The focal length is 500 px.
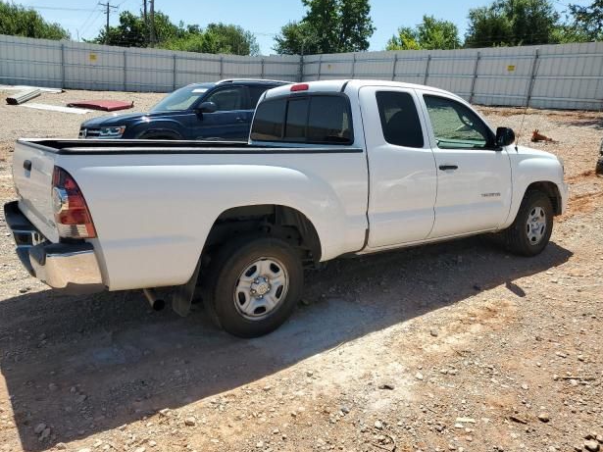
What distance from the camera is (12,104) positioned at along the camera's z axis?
1901cm

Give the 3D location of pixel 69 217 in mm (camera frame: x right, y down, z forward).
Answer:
(-1326, -50, 2842)

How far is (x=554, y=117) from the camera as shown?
1915 centimetres

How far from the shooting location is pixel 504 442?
2739mm

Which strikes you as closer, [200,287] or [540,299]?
[200,287]

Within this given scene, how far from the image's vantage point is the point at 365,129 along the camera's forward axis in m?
4.08

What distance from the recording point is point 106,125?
8.43 metres

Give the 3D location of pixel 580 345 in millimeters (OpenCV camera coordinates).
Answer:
(2100, 899, 3783)

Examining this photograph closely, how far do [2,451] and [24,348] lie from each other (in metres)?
1.08

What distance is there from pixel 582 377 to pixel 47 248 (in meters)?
3.50

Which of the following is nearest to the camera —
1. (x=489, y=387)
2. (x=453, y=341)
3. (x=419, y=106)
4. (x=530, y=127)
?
(x=489, y=387)

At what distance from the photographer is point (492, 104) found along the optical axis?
24.4m

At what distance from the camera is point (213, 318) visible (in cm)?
357

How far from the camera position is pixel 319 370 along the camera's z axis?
338cm

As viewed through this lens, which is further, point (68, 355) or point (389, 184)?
point (389, 184)

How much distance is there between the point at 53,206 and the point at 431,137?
3.18 meters

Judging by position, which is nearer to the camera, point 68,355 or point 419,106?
point 68,355

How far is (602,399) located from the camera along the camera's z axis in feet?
10.3

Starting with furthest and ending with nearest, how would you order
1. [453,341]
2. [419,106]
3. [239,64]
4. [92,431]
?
1. [239,64]
2. [419,106]
3. [453,341]
4. [92,431]

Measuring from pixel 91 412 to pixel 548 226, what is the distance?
518 cm

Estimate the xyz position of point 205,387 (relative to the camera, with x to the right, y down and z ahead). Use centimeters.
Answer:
(-61, 102, 317)

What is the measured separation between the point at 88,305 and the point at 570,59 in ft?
75.7

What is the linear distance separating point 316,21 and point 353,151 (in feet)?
181
